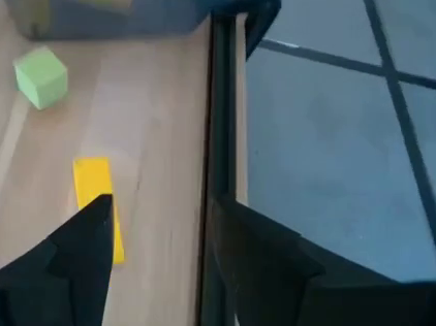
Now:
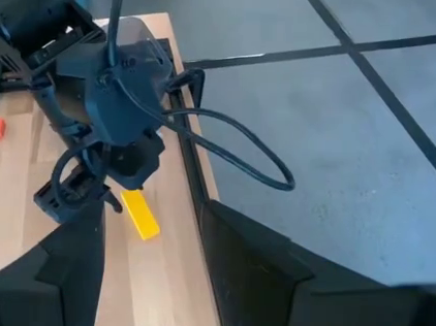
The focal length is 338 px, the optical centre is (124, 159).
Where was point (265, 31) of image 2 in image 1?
[307, 20]
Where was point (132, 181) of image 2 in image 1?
moved
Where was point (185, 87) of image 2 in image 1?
[242, 18]
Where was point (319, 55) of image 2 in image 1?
[356, 68]
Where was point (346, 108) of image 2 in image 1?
[363, 136]
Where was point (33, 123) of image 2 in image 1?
out of view
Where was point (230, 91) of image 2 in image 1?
[249, 73]
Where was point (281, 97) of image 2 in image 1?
[301, 100]
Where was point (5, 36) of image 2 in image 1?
out of view
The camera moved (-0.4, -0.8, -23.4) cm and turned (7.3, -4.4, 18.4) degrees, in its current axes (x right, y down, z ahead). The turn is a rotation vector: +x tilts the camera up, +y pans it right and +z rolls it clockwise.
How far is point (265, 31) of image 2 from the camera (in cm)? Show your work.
Match in image 1: (307, 20)
Lens distortion: small
Corrected for the turn = (307, 20) rotated by (-7.3, 4.4, -18.4) degrees = (284, 10)
Shift in y = 10 - 31 = -21 px
Pixels from centre = 10 - 159 = -149 px
Depth = (focal length × move down - pixels from centre × move ahead) / shift = (338 × (-0.8) - (-149) × (-23.4)) / (-21) = (-270.4 - 3486.6) / (-21) = -3757 / (-21) = 178.9 cm
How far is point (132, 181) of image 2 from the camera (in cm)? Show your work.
Match in image 1: it moved, so can't triangulate
Depth by eye ≈ 33.3 cm
